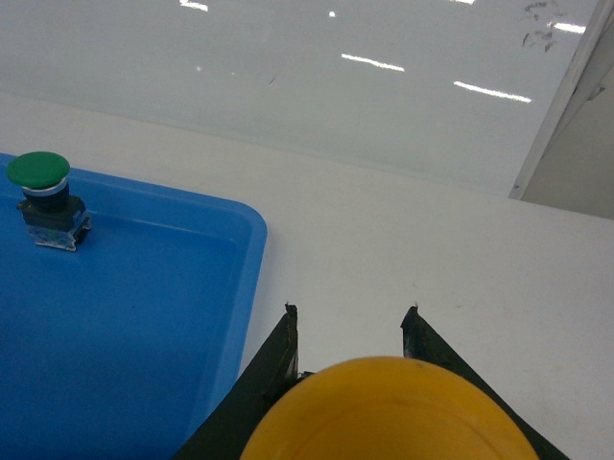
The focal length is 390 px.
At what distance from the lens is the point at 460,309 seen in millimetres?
375

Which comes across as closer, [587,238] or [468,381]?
[468,381]

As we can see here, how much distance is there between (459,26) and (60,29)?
18.61 inches

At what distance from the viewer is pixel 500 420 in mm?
66

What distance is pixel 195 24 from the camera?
449 mm

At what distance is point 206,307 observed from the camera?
30.9cm

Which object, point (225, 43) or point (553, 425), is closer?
point (553, 425)

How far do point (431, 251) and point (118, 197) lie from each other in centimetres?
32.1

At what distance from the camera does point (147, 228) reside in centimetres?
35.1

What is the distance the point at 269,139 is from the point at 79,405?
0.380m

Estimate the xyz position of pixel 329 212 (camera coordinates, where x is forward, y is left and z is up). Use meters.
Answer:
(0.434, -0.018, 0.029)

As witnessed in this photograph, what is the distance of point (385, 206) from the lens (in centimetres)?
46.8

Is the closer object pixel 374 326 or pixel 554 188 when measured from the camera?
pixel 374 326

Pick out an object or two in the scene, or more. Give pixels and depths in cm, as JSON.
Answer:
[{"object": "yellow button", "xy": [393, 413], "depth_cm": 6.1}]

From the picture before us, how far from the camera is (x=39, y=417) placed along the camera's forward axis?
23.2 centimetres

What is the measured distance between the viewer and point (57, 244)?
30.8 cm

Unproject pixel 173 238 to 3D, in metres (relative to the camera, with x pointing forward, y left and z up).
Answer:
(0.350, 0.128, 0.000)

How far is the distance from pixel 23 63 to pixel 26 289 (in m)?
0.348
